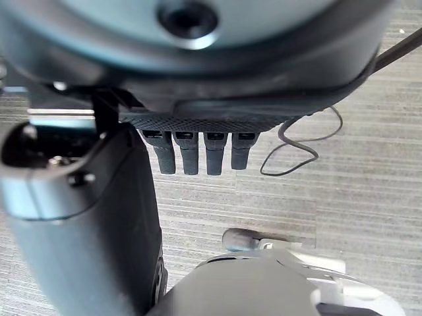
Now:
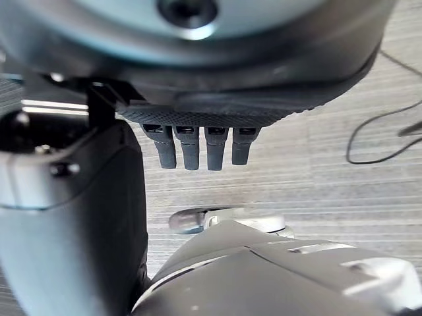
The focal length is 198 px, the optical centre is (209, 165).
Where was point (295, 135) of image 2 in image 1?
hidden
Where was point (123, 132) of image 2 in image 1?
on the gripper
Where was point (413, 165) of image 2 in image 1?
[334, 179]
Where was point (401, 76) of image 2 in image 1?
hidden
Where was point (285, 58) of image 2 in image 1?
on the gripper
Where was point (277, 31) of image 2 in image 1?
on the gripper
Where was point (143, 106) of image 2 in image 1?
on the gripper
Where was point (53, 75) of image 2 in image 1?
moved
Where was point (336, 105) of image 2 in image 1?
hidden
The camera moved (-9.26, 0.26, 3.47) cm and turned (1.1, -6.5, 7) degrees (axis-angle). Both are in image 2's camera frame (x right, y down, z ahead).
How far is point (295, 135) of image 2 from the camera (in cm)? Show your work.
Match in image 1: hidden, so can't triangulate
Depth ~ 59.9 cm
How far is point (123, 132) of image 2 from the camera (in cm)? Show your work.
Match in image 1: it moves with the camera, so can't triangulate
Depth ~ 6.2 cm
